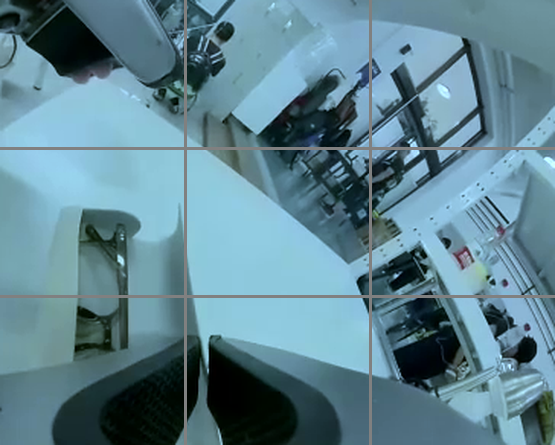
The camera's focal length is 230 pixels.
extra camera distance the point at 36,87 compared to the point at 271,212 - 39.4 centimetres
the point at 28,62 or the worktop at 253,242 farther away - the point at 28,62
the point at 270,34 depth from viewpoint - 235.4 centimetres
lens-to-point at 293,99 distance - 320.8 centimetres
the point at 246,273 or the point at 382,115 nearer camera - the point at 246,273
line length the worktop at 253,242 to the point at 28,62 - 220.8 centimetres
